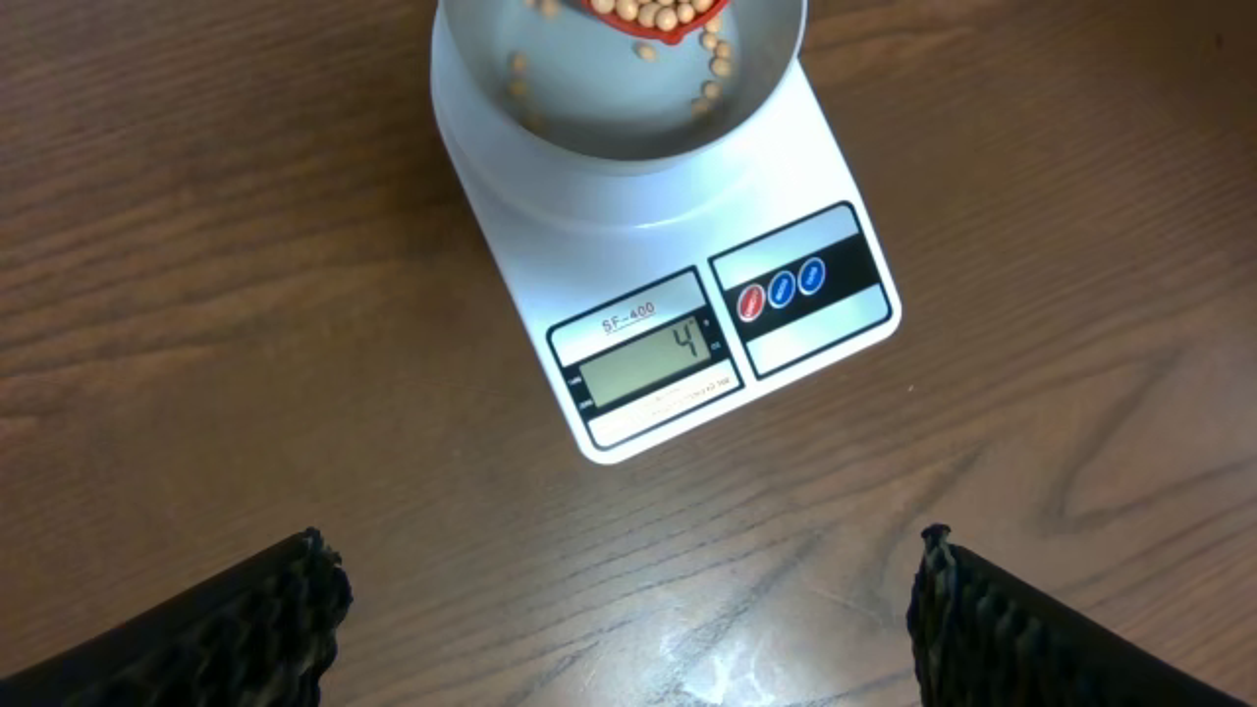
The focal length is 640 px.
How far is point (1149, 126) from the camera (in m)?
0.310
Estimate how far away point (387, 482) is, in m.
0.268
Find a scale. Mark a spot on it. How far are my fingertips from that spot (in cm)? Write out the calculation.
Where the fingertips would meet: pixel (627, 580), depth: about 9.5 cm
Scale: pixel (668, 256), depth: about 26.2 cm
Forward = object depth - fingertip depth = 26.2 - 9.5 = 16.7 cm
Right of the fingertips: about 1.5 cm
Down from the fingertips: about -7.4 cm
Straight-line distance = sqrt(forward^2 + right^2 + down^2) = sqrt(16.7^2 + 1.5^2 + (-7.4)^2) = 18.3 cm
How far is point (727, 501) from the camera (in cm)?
28.0
